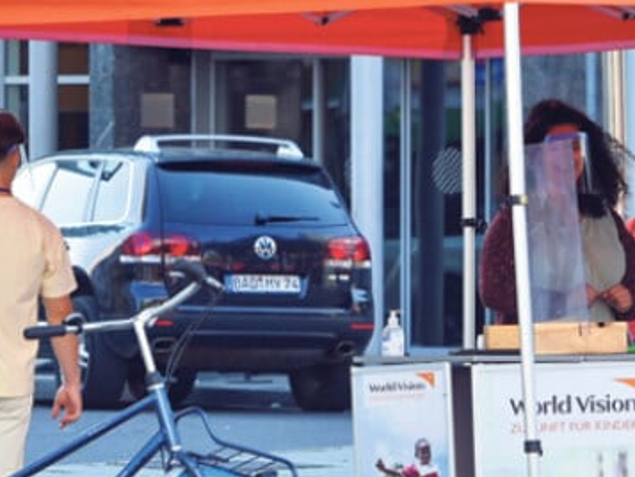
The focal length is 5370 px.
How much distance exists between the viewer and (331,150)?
51.1 m

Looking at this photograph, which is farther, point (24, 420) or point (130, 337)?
point (130, 337)

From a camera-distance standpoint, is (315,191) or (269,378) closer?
(315,191)

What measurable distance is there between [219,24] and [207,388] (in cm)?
1995

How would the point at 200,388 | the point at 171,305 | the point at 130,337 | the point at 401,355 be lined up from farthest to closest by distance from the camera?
the point at 200,388 > the point at 130,337 > the point at 401,355 > the point at 171,305

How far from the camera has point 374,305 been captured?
116 feet

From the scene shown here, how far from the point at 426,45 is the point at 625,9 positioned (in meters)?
1.20

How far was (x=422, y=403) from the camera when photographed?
16047mm

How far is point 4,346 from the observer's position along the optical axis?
15.7 meters

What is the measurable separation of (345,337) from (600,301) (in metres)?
16.7

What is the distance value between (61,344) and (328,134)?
3585 cm

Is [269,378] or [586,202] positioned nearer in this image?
[586,202]

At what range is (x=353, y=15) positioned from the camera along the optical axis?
69.6ft

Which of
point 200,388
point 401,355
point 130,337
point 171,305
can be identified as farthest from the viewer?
point 200,388

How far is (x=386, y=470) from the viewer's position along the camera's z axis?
16079mm

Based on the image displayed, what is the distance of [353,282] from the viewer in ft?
114

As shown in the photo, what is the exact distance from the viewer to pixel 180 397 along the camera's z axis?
123 ft

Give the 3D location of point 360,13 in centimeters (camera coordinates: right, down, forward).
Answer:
(17, -89, 2132)

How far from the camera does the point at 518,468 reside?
51.9ft

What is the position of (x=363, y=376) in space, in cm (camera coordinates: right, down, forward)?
(14, 41, 1610)

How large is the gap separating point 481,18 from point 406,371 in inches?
178

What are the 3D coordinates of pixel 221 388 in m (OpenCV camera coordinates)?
(-0.72, 1.13, 40.46)

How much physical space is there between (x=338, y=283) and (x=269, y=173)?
90 cm
